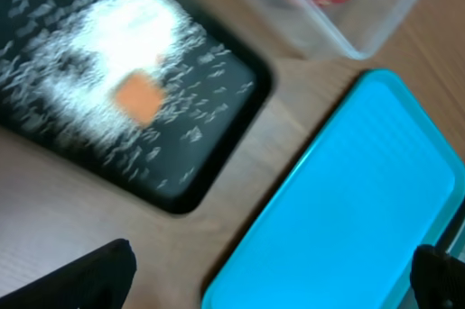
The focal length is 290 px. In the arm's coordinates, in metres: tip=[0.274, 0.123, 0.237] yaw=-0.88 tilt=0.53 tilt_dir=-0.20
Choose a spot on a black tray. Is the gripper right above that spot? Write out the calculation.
Black tray: pixel (171, 180)
Where the gripper would land: (178, 154)
Gap right in the image ≈ -0.009 m
Gap up in the image ≈ -0.028 m
Image right, in the arm's axes = (cos(yaw), sin(yaw)) = (cos(-0.88), sin(-0.88)) = (0.637, -0.771)
Image up, in the arm's axes = (-sin(yaw), cos(yaw)) = (0.771, 0.637)
Move = gap right × image right + gap up × image up = -0.009 × (0.637, -0.771) + (-0.028) × (0.771, 0.637) = (-0.027, -0.011) m
New position = tip + move = (0.274, 0.123) + (-0.027, -0.011) = (0.247, 0.112) m
Length of the move = √((-0.027)² + (-0.011)²) = 0.029 m
Lined up (within 0.02 m)? 0.029 ≥ 0.02, so no
